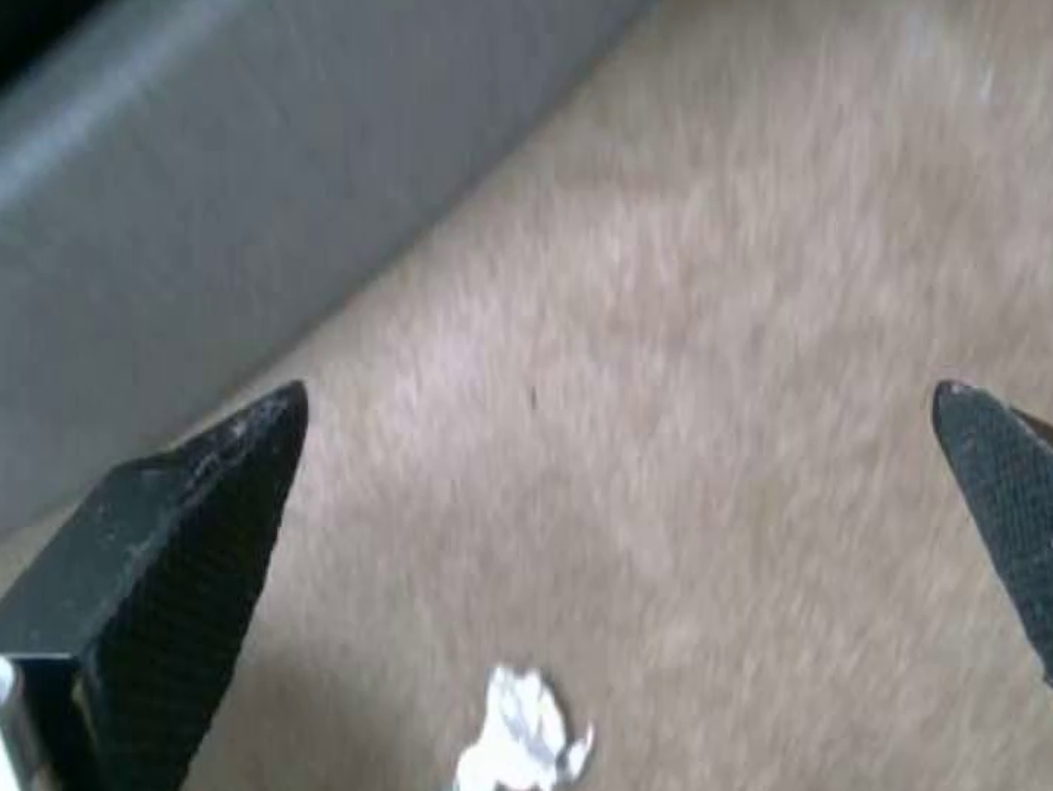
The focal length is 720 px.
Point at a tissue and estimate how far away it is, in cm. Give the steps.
Pixel: (518, 741)
Endpoints: (475, 738), (576, 780)
Size in the image = √((576 − 475)² + (780 − 738)²) = 109 px
Physical size ≈ 5.7 cm
Depth = focal length × physical size ÷ size in the image = 720 × 5.7 ÷ 109 = 37.7 cm
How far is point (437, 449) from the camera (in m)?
0.437
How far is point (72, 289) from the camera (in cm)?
36.3
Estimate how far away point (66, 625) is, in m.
0.070
